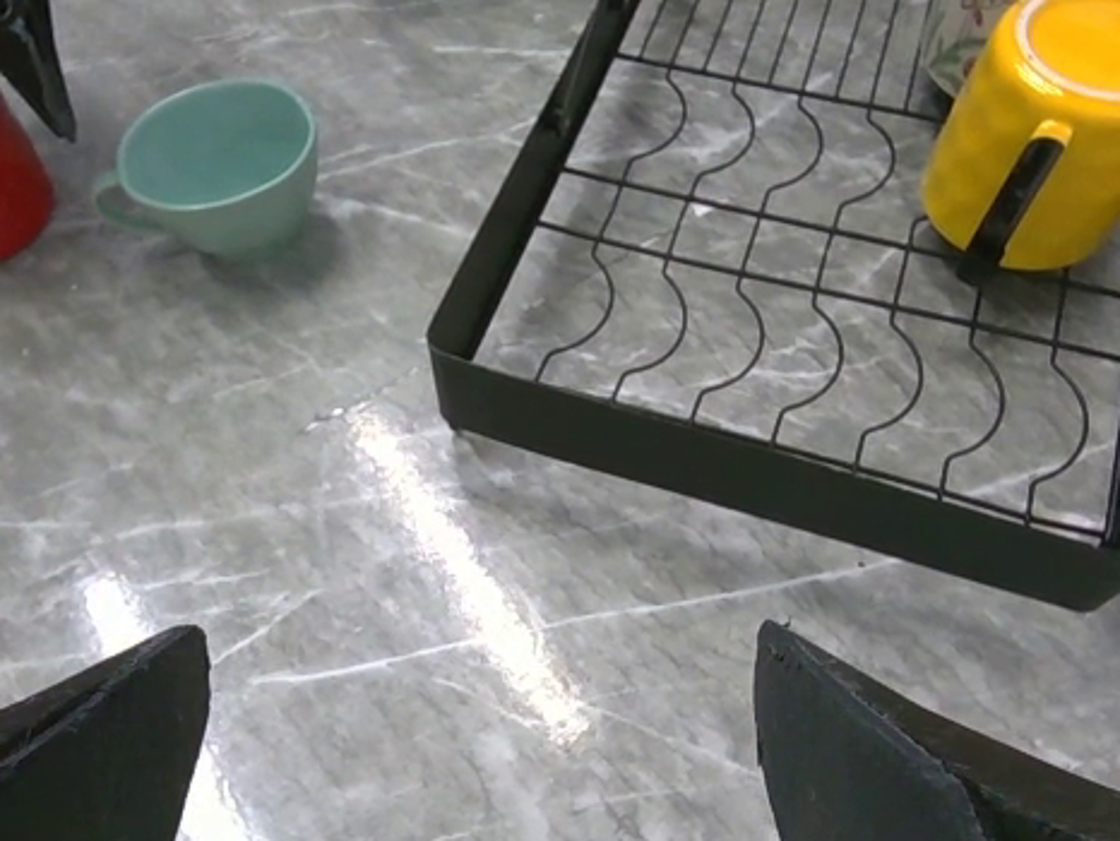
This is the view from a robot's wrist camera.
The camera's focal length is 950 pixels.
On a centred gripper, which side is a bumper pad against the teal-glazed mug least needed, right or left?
right
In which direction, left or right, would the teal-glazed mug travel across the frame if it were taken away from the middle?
left
